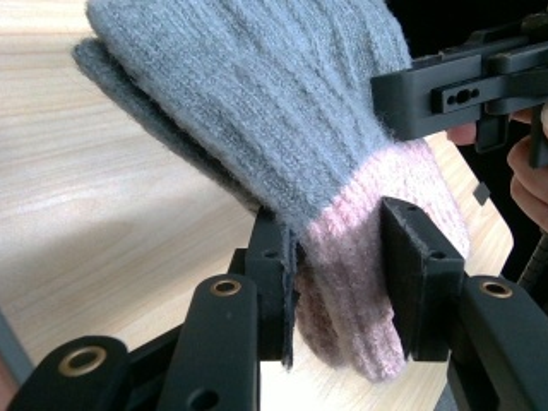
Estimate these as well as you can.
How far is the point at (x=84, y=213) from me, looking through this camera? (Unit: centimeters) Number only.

21.2

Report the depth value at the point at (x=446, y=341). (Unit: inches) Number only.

2.9

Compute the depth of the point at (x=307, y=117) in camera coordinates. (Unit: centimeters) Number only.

9.3

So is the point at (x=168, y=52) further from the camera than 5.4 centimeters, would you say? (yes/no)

yes

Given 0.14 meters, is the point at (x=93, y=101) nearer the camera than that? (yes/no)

no

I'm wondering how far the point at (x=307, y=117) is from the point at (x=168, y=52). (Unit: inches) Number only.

1.4

